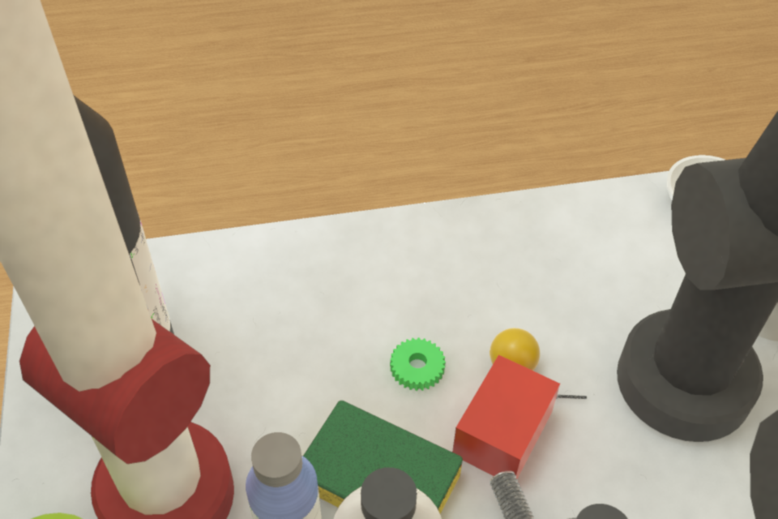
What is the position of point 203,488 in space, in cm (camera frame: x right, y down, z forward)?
(-12.9, 15.8, 62.8)

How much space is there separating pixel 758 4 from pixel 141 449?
2.257 metres

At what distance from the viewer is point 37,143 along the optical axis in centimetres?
35.8

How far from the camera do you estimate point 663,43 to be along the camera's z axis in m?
2.228

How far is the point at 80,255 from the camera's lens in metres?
0.412

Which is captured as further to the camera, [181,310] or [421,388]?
[181,310]

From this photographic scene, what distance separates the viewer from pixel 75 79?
211.5 cm

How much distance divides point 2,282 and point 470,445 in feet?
4.403

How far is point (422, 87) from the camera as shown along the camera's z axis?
2113mm

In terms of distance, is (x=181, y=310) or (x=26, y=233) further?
(x=181, y=310)

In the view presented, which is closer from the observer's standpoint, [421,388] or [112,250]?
[112,250]

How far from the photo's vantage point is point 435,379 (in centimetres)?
72.1

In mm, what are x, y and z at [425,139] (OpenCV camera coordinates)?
(81, -263, 2000)

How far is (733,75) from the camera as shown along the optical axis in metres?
2.152

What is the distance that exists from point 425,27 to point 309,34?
0.940ft

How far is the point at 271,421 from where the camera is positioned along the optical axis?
2.300 feet

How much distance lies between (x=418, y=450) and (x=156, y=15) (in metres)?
1.885
